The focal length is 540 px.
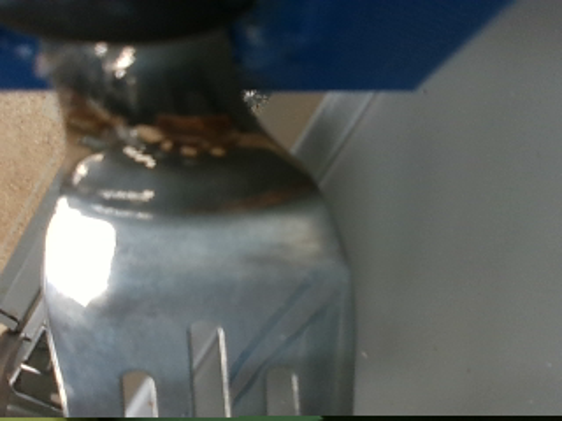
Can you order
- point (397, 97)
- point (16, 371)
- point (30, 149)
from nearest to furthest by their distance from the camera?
1. point (397, 97)
2. point (16, 371)
3. point (30, 149)

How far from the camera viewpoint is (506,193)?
133mm

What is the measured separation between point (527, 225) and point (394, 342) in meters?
0.045

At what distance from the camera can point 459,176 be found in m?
0.130

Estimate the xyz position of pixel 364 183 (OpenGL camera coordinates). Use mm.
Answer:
(18, 6, -126)

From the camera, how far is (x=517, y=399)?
152 millimetres

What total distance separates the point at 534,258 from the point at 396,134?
5.2 cm

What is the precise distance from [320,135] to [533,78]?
0.052 meters

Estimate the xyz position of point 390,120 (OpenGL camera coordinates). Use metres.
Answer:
(0.023, 0.020, -0.123)

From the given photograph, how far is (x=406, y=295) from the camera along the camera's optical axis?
0.447 ft

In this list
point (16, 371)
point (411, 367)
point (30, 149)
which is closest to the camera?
point (411, 367)

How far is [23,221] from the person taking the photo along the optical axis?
0.301 meters

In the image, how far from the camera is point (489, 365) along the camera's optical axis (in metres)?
0.147

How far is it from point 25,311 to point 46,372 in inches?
2.66

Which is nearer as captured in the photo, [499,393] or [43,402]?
[499,393]

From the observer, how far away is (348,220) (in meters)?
0.128

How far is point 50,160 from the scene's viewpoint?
13.54 inches

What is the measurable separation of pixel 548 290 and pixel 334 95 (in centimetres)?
7.9

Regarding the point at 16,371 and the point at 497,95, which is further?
the point at 16,371

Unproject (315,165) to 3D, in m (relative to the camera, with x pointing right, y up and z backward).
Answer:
(0.006, 0.010, -0.122)

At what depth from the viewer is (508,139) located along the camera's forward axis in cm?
12.9

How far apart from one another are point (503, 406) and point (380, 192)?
2.96 inches
